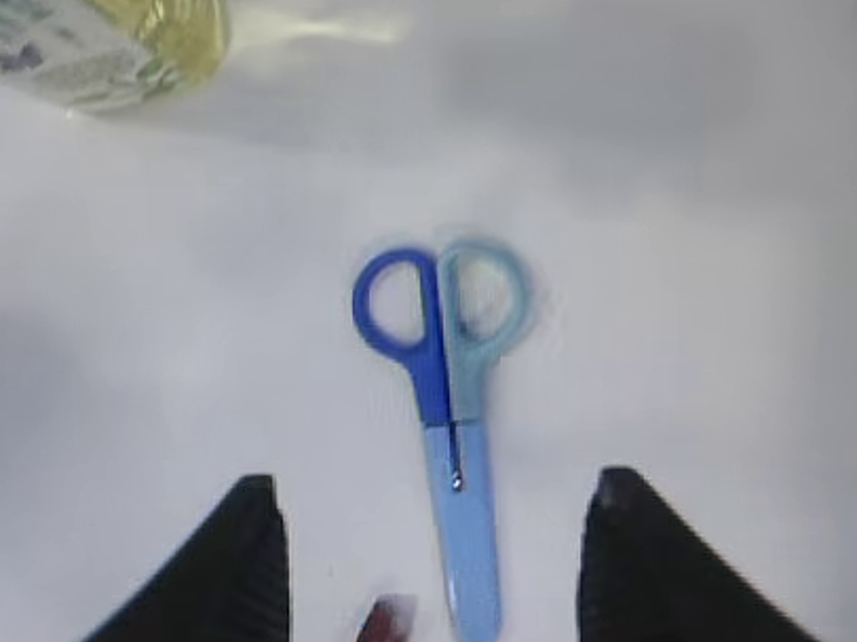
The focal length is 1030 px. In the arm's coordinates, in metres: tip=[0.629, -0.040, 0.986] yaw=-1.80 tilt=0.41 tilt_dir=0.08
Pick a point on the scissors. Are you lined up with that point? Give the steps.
Scissors: pixel (452, 429)
Spot straight below the gripper: (496, 343)
Offset right in the picture ≈ -0.014 m
Offset up in the picture ≈ -0.026 m
Picture right, in the arm's axes = (cos(yaw), sin(yaw)) = (cos(-1.80), sin(-1.80)) = (-0.227, -0.974)
Picture up, in the arm's axes = (-sin(yaw), cos(yaw)) = (0.974, -0.227)
Move = offset right · picture right + offset up · picture up = -0.014 · (-0.227, -0.974) + (-0.026) · (0.974, -0.227) = (-0.022, 0.020) m
Target = tip + move = (0.629, -0.040) + (-0.022, 0.020) = (0.607, -0.020) m
Distance to move = √((-0.022)² + 0.020²) = 0.030 m
Lined up (within 0.02 m)? 0.030 ≥ 0.02, so no
